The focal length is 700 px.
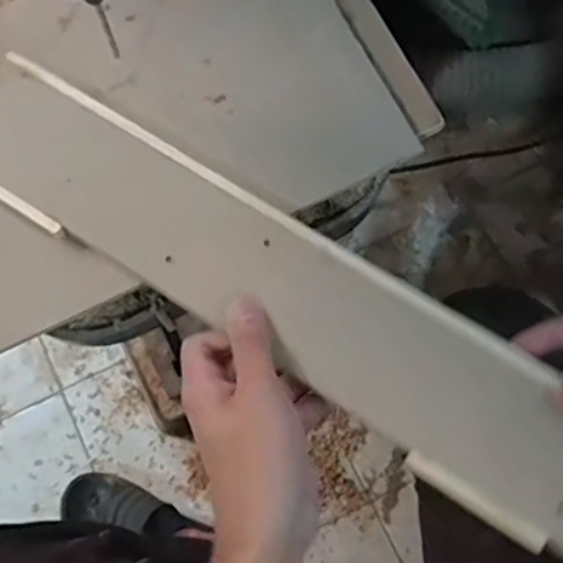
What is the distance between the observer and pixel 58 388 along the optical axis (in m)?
0.904

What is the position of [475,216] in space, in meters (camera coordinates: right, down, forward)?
(0.260, -0.087, 0.973)

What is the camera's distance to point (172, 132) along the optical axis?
16.68 inches

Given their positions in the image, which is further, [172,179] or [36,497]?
[36,497]

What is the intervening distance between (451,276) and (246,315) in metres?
0.639

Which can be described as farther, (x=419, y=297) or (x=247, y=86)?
(x=247, y=86)

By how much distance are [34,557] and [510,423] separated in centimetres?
30.0

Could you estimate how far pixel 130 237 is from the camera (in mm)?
387

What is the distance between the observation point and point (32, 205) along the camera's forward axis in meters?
0.393

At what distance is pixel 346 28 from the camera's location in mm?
444

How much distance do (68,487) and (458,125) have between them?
0.705m

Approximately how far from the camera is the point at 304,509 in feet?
1.066

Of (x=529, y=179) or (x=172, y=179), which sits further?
(x=529, y=179)

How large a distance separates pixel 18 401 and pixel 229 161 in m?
0.622

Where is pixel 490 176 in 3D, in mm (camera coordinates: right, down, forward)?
(282, -141, 980)

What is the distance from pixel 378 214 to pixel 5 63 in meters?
0.629

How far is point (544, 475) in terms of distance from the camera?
0.349 meters

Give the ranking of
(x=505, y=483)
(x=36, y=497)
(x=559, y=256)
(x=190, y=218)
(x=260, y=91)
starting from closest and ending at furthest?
(x=505, y=483), (x=190, y=218), (x=260, y=91), (x=36, y=497), (x=559, y=256)

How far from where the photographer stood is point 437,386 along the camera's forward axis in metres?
0.362

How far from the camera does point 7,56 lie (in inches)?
16.55

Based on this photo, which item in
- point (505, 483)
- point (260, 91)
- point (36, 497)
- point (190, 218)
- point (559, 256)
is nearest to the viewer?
point (505, 483)

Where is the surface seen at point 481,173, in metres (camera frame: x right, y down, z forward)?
(0.270, -0.145, 0.982)
